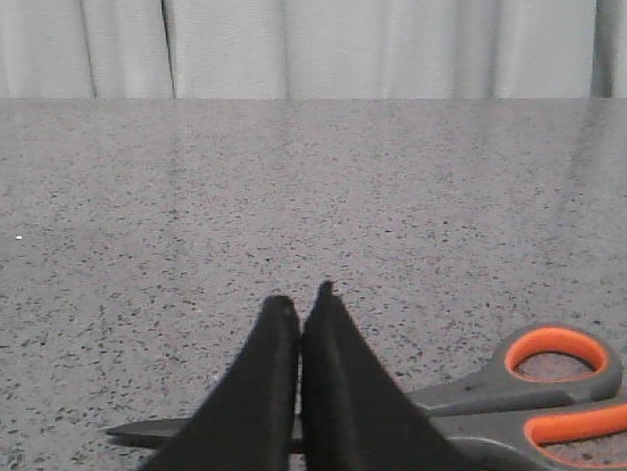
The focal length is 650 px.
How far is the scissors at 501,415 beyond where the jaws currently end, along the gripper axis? Still 8.0 cm.
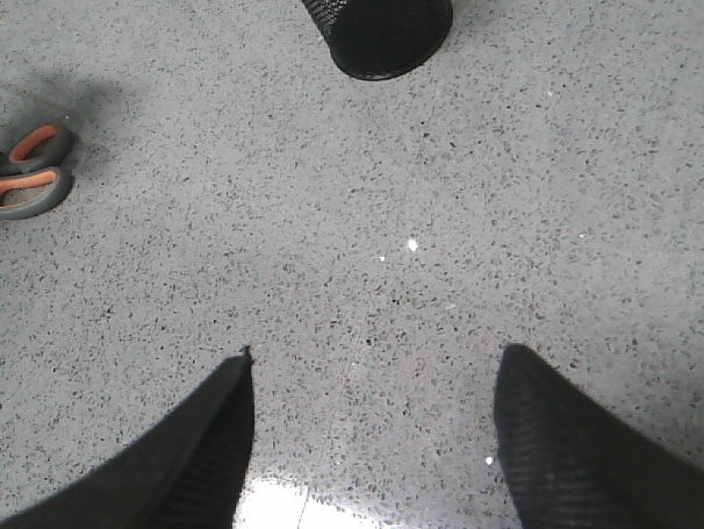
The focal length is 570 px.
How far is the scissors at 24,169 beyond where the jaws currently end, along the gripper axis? Still 31.5 cm.
